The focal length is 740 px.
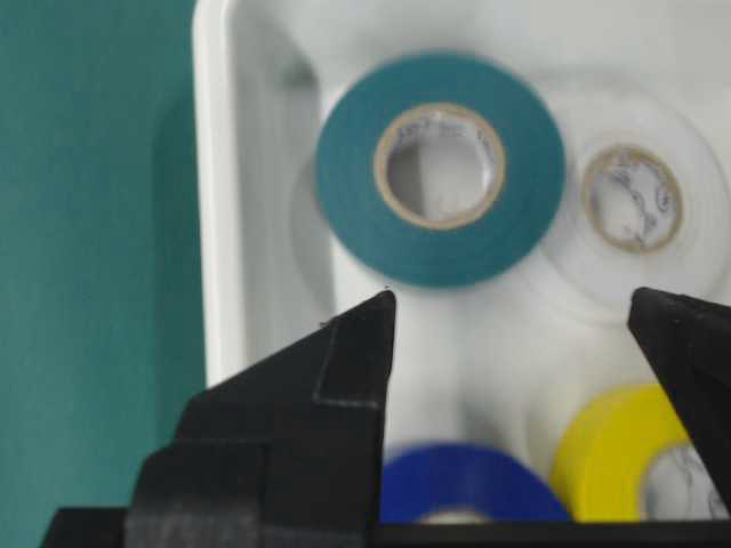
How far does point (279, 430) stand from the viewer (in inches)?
3.71

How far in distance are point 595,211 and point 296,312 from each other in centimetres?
10.7

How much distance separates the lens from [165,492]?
0.083 m

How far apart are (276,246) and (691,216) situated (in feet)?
0.452

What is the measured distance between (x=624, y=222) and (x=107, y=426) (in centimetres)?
17.7

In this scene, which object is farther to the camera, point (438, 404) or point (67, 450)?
point (438, 404)

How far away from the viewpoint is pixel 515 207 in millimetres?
221

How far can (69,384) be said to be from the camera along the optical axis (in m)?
0.210

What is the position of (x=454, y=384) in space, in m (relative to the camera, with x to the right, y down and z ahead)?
(0.029, 0.031, 0.234)

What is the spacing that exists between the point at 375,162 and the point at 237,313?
0.223 ft

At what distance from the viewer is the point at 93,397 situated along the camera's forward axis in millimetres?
211

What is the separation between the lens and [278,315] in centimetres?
22.0

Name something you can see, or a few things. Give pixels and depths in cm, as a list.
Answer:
- teal tape [440,170]: 24.4 cm

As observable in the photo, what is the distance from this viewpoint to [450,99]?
0.729 feet

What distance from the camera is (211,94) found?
18.7cm

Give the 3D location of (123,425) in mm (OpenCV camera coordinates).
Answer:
(-68, 40, 212)

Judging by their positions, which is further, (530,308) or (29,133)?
(530,308)

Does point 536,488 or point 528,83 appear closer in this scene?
point 536,488
